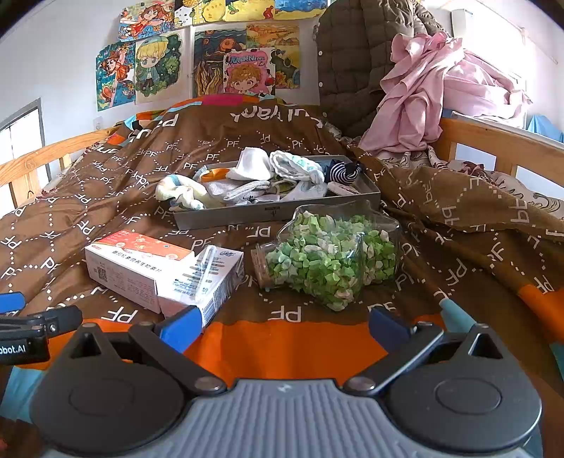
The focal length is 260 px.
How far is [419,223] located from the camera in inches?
13.10

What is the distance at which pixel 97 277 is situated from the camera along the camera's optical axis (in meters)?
0.265

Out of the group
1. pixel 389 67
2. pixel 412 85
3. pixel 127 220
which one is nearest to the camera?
pixel 127 220

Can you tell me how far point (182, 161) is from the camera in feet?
1.951

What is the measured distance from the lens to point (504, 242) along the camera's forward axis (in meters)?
0.208

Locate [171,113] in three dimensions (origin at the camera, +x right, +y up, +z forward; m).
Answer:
(-0.401, 0.457, 0.769)

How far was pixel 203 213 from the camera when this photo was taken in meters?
0.413

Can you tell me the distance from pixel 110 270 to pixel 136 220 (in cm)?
16.2

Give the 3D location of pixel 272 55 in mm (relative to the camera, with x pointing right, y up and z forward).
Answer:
(-65, 914, 1024)

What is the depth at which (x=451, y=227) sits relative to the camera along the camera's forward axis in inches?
11.88

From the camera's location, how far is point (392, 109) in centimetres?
53.8

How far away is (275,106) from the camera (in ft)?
2.506

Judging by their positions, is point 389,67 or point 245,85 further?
point 245,85

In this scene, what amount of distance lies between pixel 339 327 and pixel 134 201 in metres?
0.461

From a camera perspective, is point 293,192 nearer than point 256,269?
No

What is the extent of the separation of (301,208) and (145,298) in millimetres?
220

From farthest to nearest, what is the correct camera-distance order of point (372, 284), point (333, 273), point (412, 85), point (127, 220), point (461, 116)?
point (412, 85)
point (461, 116)
point (127, 220)
point (372, 284)
point (333, 273)

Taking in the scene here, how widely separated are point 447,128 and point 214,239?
0.566 m

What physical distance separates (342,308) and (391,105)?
0.536 meters

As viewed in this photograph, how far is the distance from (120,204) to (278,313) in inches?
15.78

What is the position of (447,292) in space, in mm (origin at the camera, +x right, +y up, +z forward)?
(168, -51, 231)

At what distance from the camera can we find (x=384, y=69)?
2.043 feet

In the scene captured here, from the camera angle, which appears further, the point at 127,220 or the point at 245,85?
the point at 245,85
